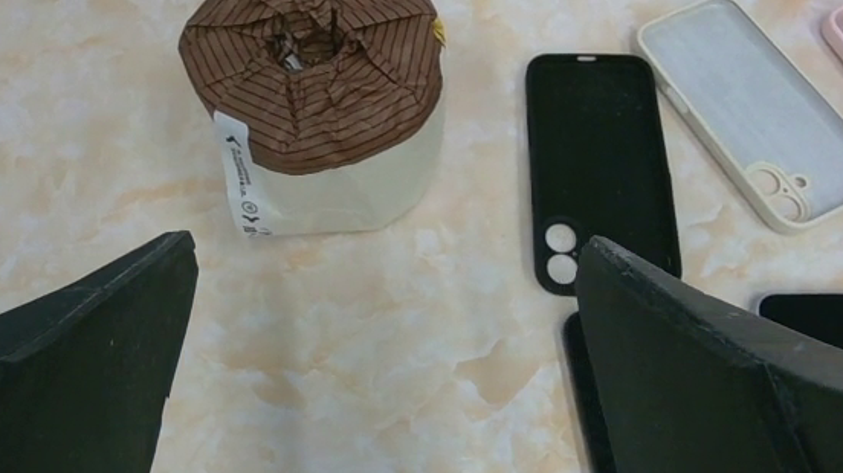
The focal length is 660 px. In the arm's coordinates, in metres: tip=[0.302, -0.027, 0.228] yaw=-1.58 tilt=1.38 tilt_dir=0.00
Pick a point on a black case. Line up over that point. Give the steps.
Black case: pixel (599, 168)
Spot straight below the gripper: (416, 408)
Offset right in the image ~ 0.110 m
Offset up in the image ~ 0.128 m
Image right, in the arm's axes = (cos(yaw), sin(yaw)) = (cos(-1.58), sin(-1.58)) = (-0.009, -1.000)
Image up, in the arm's axes = (-sin(yaw), cos(yaw)) = (1.000, -0.009)
Move = offset right * image right + offset up * image up = 0.110 * (-0.009, -1.000) + 0.128 * (1.000, -0.009) = (0.127, -0.111) m
Target = tip + move = (0.302, -0.027) + (0.127, -0.111) = (0.429, -0.138) m
Length of the move = sqrt(0.127**2 + (-0.111)**2) = 0.169 m
Lined up before the move (within 0.02 m)? 0.169 >= 0.02, so no
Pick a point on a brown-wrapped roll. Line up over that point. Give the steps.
Brown-wrapped roll: pixel (315, 84)
Spot straight below the gripper: (416, 408)
Offset right in the image ~ -0.036 m
Offset up in the image ~ 0.116 m
Image right, in the arm's axes = (cos(yaw), sin(yaw)) = (cos(-1.58), sin(-1.58)) = (-0.009, -1.000)
Image up, in the arm's axes = (-sin(yaw), cos(yaw)) = (1.000, -0.009)
Move = offset right * image right + offset up * image up = -0.036 * (-0.009, -1.000) + 0.116 * (1.000, -0.009) = (0.116, 0.035) m
Target = tip + move = (0.302, -0.027) + (0.116, 0.035) = (0.418, 0.008) m
Length of the move = sqrt(0.116**2 + 0.035**2) = 0.121 m
Lined up before the move (within 0.02 m)? 0.121 >= 0.02, so no
